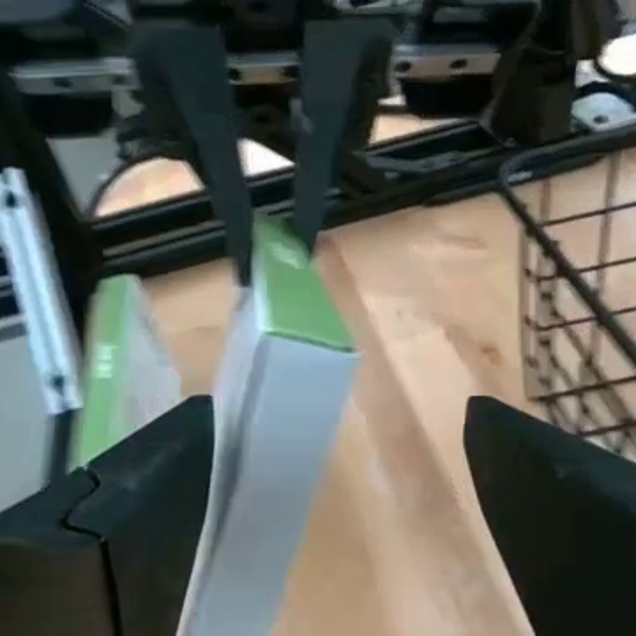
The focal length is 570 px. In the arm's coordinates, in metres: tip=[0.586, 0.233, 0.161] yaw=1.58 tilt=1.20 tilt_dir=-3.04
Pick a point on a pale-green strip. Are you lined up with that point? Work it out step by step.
Pale-green strip: at (280, 382)
Spot straight below the gripper: (335, 417)
Error right in the picture ≈ -0.009 m
Error up in the picture ≈ 0.001 m
Picture right, in the arm's axes = (cos(yaw), sin(yaw)) = (cos(1.58), sin(1.58)) = (-0.009, 1.000)
Picture up, in the arm's axes = (-sin(yaw), cos(yaw)) = (-1.000, -0.009)
Move = error right × picture right + error up × picture up = -0.009 × (-0.009, 1.000) + 0.001 × (-1.000, -0.009) = (-0.001, -0.009) m
New position = tip + move = (0.586, 0.233) + (-0.001, -0.009) = (0.585, 0.224) m
Length of the move = √((-0.001)² + (-0.009)²) = 0.009 m
Lined up (within 0.02 m)? 0.009 < 0.02, so yes
